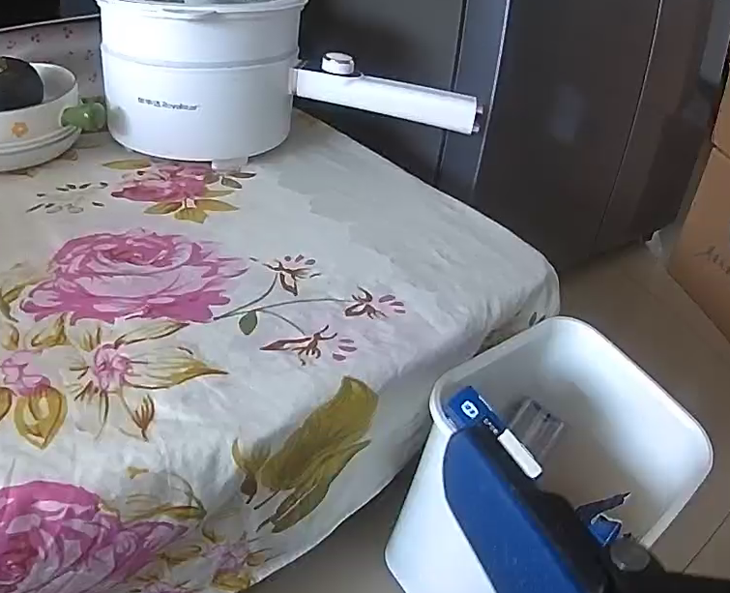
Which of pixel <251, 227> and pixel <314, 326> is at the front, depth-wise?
pixel <314, 326>

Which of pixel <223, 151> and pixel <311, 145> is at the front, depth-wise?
pixel <223, 151>

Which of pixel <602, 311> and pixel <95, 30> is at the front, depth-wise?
pixel <95, 30>

